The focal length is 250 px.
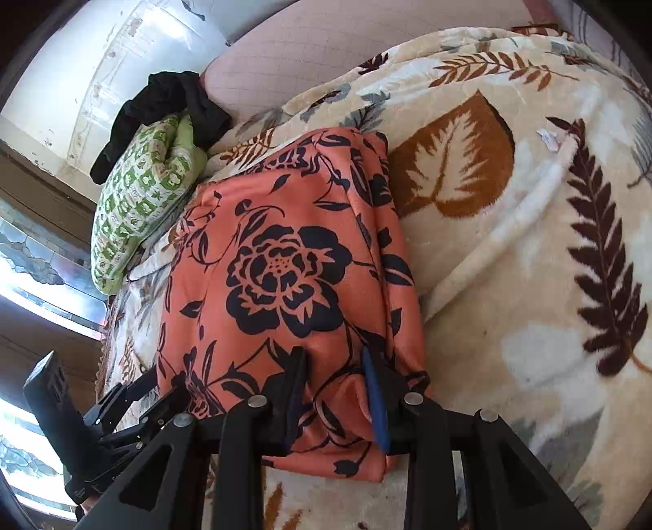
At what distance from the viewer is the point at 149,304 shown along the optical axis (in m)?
0.367

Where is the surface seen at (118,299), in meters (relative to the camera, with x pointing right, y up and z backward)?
(-0.629, -0.034, -0.546)

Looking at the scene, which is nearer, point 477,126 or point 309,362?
point 309,362

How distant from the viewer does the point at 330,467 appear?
105 mm

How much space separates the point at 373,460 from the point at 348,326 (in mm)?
69

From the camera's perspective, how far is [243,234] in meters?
0.161

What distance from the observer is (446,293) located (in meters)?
0.131

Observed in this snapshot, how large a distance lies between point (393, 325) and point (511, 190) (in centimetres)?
12.7

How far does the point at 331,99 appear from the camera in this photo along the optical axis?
282 mm

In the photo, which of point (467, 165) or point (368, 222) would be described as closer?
point (368, 222)

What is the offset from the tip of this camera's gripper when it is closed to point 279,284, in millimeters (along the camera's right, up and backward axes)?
(-28, 38, -3)

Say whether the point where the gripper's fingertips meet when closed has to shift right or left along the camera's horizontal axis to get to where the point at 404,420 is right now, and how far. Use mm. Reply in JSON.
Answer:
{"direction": "right", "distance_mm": 23}

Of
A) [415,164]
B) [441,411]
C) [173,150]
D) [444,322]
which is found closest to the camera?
[441,411]

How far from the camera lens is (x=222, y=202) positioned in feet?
0.659

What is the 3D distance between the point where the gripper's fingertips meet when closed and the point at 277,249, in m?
0.068

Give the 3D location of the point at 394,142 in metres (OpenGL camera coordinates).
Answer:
(0.058, 0.133, -0.198)

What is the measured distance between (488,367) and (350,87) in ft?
1.211

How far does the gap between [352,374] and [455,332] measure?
63 mm

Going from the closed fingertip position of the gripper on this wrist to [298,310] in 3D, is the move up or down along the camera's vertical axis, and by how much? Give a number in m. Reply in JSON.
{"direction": "up", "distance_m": 0.025}

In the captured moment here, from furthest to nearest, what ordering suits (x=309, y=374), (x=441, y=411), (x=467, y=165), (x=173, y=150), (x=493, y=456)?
(x=173, y=150)
(x=467, y=165)
(x=309, y=374)
(x=441, y=411)
(x=493, y=456)

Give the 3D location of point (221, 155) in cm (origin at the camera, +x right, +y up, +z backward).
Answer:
(-21.0, 25.4, -40.0)

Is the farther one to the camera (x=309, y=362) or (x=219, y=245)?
(x=219, y=245)

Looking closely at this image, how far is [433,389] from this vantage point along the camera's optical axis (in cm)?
11.8

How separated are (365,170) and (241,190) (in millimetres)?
105

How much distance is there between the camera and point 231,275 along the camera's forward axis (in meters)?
0.150

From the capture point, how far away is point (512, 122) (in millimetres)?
139

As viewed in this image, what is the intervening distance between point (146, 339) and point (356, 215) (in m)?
0.395
